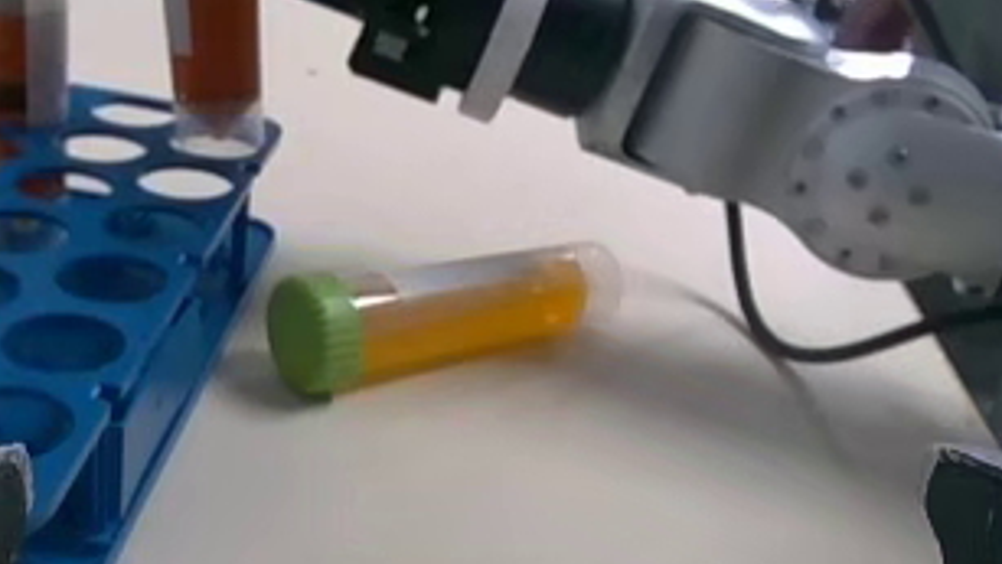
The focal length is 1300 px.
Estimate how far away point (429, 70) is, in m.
0.364
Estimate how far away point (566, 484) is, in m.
0.342
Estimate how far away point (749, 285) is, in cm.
45.1
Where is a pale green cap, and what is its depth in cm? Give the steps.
Pixel: (311, 317)
Edge pixels: (316, 275), (316, 396)
Size in pixels = 396 - 275 = 121 px
True size ≈ 3.3 cm
Depth = focal length × true size / size in pixels = 1300 × 3.3 / 121 = 35.5 cm
